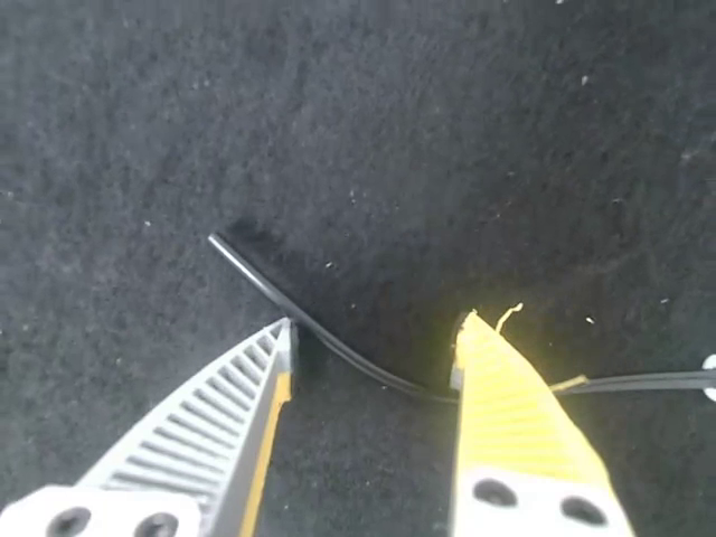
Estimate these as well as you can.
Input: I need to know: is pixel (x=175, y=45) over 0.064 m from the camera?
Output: yes
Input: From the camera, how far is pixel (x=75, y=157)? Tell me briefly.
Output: Pixel (x=75, y=157) has a depth from the camera of 11.2 cm.
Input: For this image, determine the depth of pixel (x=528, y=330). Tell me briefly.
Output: Relative to the camera, pixel (x=528, y=330) sits at a depth of 12.8 cm.
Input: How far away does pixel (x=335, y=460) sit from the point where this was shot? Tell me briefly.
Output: The estimated depth of pixel (x=335, y=460) from the camera is 13.3 cm.
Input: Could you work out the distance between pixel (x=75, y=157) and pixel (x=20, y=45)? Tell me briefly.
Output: Measured point to point, pixel (x=75, y=157) and pixel (x=20, y=45) are 2.5 cm apart.
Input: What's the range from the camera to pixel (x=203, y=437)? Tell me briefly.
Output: The distance from the camera to pixel (x=203, y=437) is 8.7 cm.
